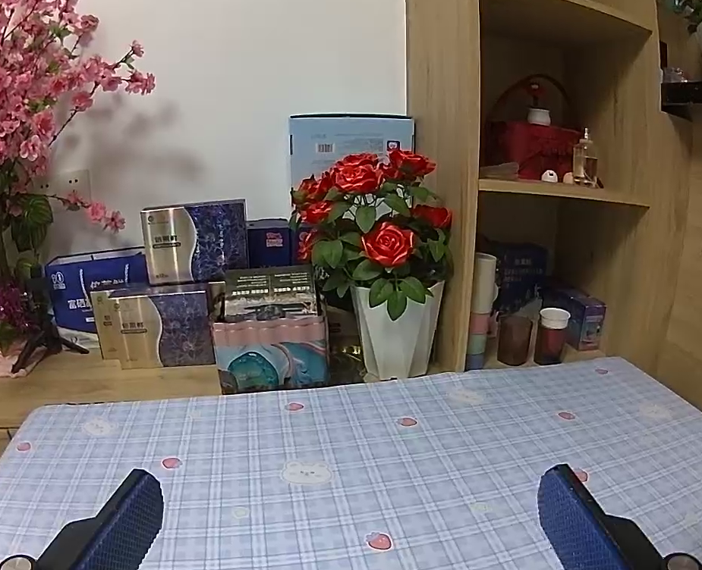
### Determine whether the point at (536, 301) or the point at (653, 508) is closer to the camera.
the point at (653, 508)

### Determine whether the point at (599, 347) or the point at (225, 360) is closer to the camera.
the point at (225, 360)

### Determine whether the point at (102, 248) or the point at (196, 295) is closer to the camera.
the point at (196, 295)

